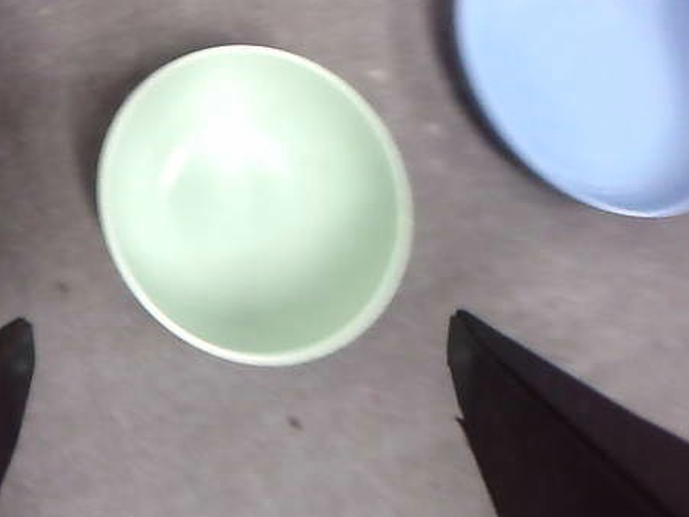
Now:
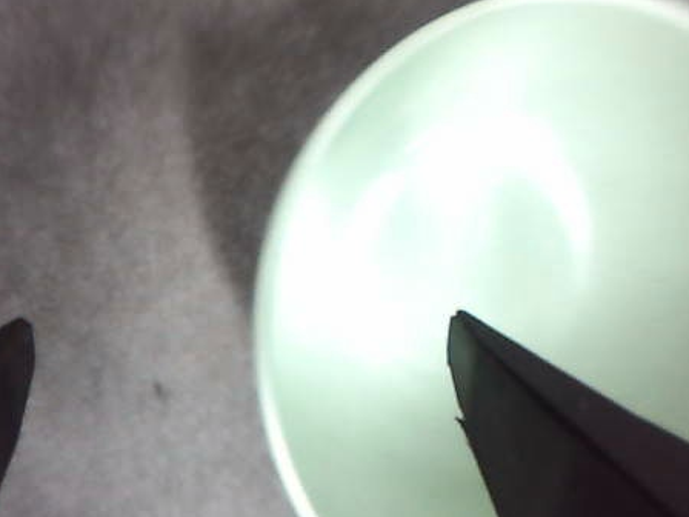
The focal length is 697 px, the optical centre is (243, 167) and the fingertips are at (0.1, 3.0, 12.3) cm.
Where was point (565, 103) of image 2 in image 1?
[267, 113]
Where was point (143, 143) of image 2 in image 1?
[48, 149]
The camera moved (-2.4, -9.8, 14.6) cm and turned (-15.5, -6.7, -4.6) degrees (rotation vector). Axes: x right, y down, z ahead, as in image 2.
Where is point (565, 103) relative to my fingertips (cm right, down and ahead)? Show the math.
Match in image 1: (267, 113)
Lens distortion: small
Without the rotation = (267, 113) rotated by (15.5, 6.7, 4.6) degrees = (366, -82)
Parallax in x = 366 − 565 = -199 px
Pixels from centre = 366 − 243 = 123 px
Depth = (focal length × move right − pixels from centre × move ahead) ÷ parallax = (697 × (-2.4) − 123 × 14.6) ÷ (-199) = (-1672.8 − 1795.8) ÷ (-199) = -3468.6 ÷ (-199) = 17.4 cm
Right of the camera = (x − centre x) × depth ÷ focal length = (565 − 243) × 17.4 ÷ 697 = 8.0 cm
Down from the camera = (y − centre y) × depth ÷ focal length = (103 − 167) × 17.4 ÷ 697 = -1.6 cm
Offset = (right, down, depth) − fingertips = (8.0, -1.6, 17.4) − (0.1, 3.0, 12.3) = (7.9, -4.6, 5.1) cm
Between the fingers? no
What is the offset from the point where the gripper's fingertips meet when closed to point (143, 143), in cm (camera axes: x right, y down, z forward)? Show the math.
Match in image 1: (48, 149)
Lens distortion: small
Without the rotation = (48, 149) rotated by (15.5, 6.7, 4.6) degrees = (137, -56)
Parallax in y = -56 − 143 = -199 px
Pixels from centre = -56 − 167 = -223 px
Depth = (focal length × move down − pixels from centre × move ahead) ÷ parallax = (697 × (-9.8) − (-223) × 14.6) ÷ (-199) = (-6830.6 − (-3255.8)) ÷ (-199) = -3574.8 ÷ (-199) = 18.0 cm
Right of the camera = (x − centre x) × depth ÷ focal length = (143 − 243) × 18.0 ÷ 697 = -2.6 cm
Down from the camera = (y − centre y) × depth ÷ focal length = (143 − 167) × 18.0 ÷ 697 = -0.6 cm
Offset = (right, down, depth) − fingertips = (-2.6, -0.6, 18.0) − (0.1, 3.0, 12.3) = (-2.7, -3.6, 5.7) cm
Between the fingers? no
